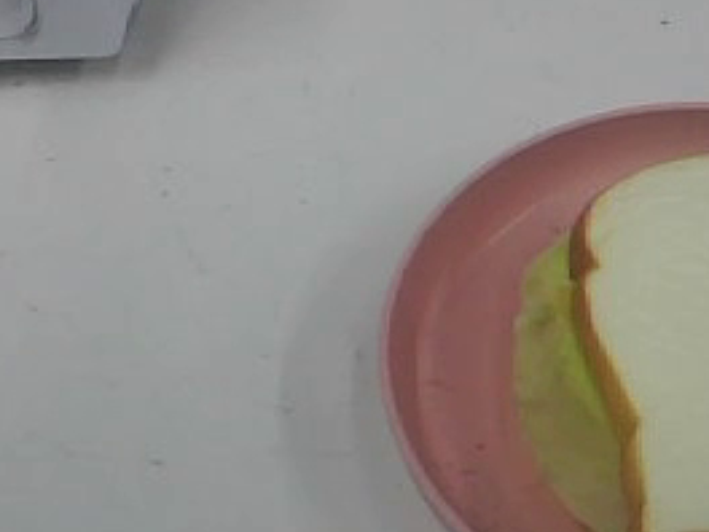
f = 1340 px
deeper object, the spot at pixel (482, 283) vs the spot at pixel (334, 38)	spot at pixel (334, 38)
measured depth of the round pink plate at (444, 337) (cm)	44
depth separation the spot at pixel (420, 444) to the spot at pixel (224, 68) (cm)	14
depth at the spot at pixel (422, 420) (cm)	42
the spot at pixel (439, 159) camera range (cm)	51
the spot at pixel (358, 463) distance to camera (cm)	42
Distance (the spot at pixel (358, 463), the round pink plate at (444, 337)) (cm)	5
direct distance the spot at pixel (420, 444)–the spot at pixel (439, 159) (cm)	14
